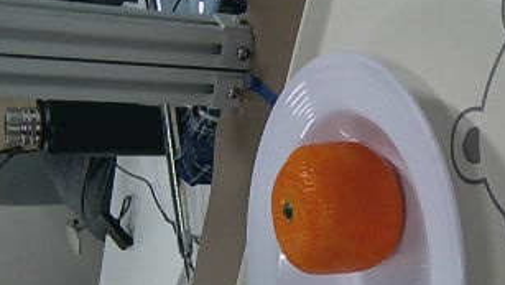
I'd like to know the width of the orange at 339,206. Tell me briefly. I'd say 2.7 inches.
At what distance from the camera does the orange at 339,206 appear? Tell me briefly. It's about 14.5 inches away.
